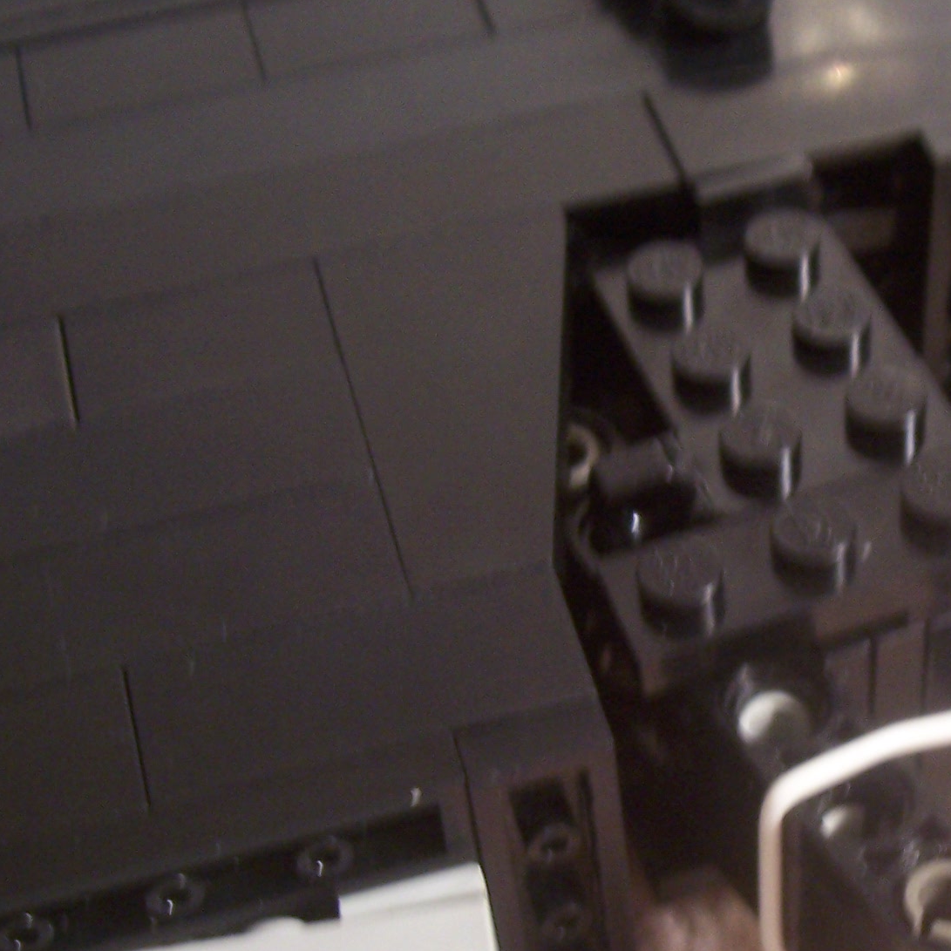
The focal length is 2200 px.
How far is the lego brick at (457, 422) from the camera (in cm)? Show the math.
Endpoints: (445, 231), (445, 585)
True span ≈ 2.2 cm
Apparent span = 585 - 231 = 354 px
Depth = focal length × true span / apparent span = 2200 × 2.2 / 354 = 13.7 cm
